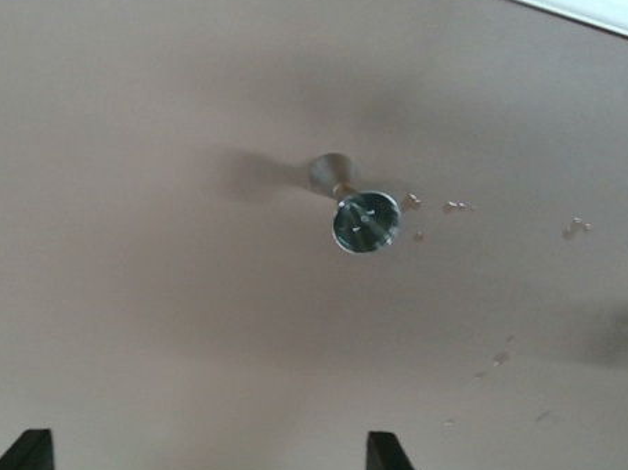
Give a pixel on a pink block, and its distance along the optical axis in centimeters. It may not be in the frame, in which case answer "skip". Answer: skip
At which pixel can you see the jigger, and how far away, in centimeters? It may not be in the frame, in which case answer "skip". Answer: (365,220), 36.9 centimeters
